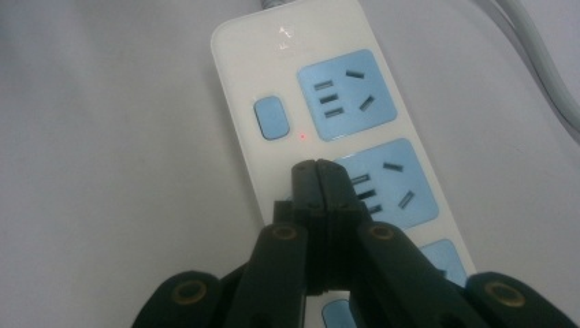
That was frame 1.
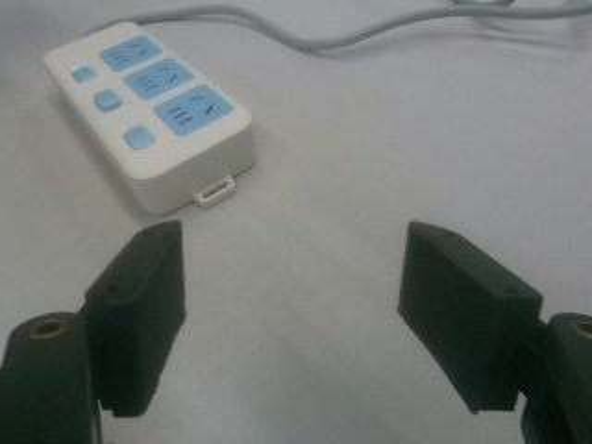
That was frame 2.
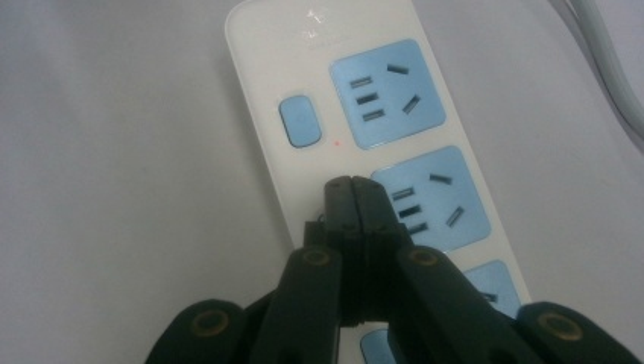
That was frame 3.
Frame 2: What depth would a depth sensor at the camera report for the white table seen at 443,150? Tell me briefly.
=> I'd say 0.229 m.
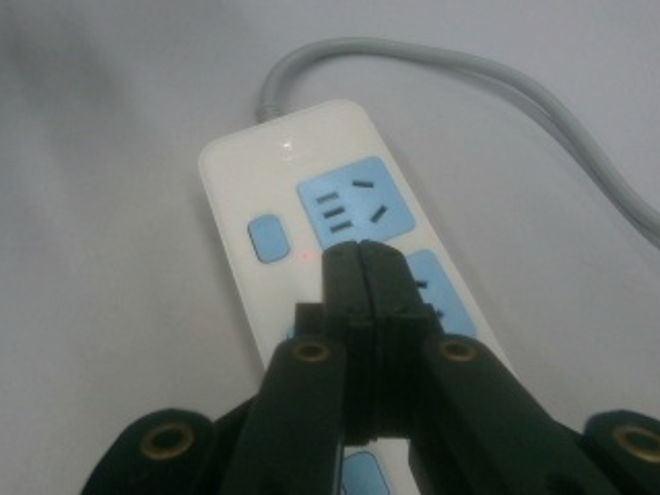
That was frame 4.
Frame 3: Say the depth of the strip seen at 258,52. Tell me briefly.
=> Approximately 0.117 m.
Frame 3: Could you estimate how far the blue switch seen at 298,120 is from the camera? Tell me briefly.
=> The depth is 0.115 m.
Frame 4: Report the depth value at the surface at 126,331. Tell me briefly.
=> I'd estimate 0.173 m.
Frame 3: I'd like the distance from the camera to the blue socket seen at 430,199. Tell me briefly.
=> The blue socket seen at 430,199 sits about 0.113 m away.
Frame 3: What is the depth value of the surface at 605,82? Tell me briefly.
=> Maybe 0.153 m.
